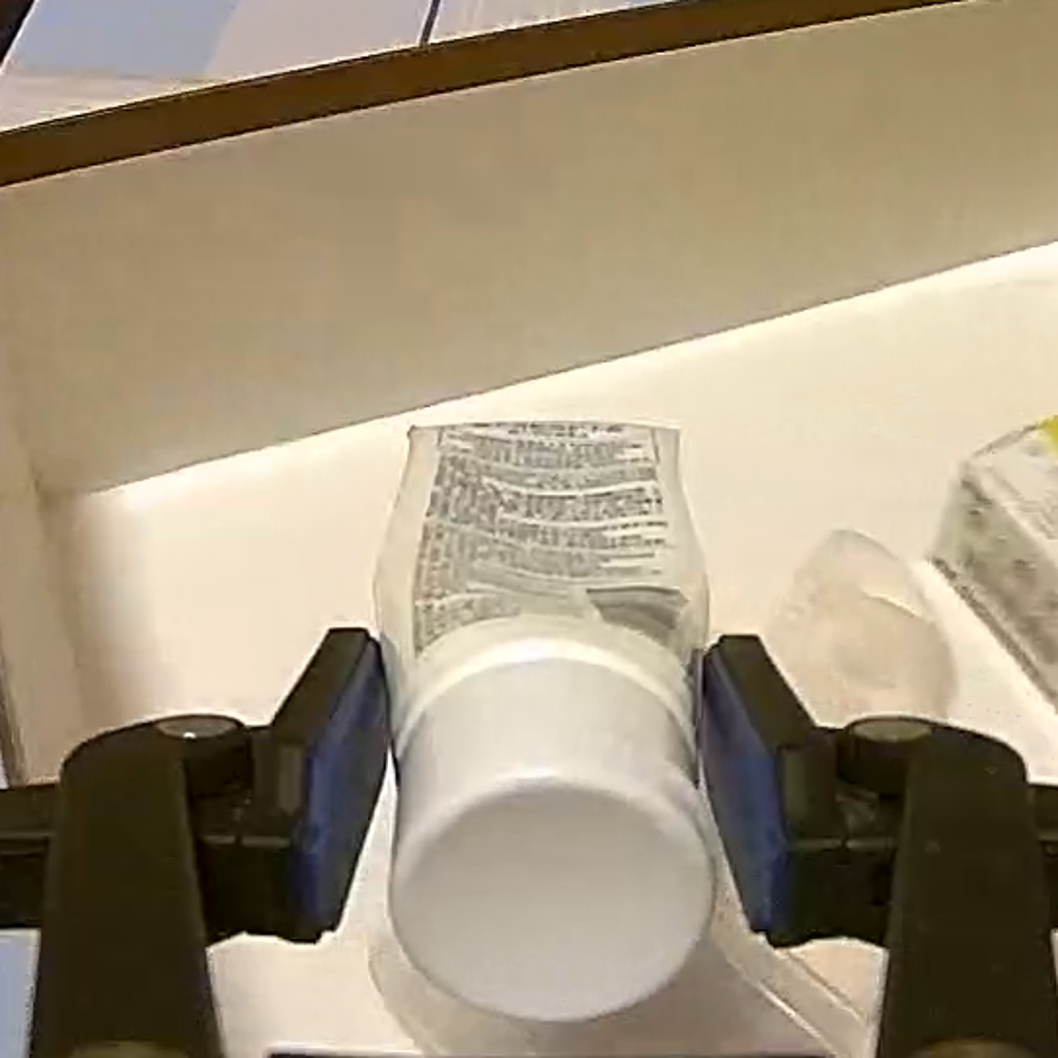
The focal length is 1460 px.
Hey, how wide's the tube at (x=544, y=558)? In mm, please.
Looks like 28 millimetres.
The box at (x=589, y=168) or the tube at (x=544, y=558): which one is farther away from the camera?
I think the box.
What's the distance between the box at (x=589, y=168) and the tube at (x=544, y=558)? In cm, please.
Roughly 20.6 centimetres in a straight line.
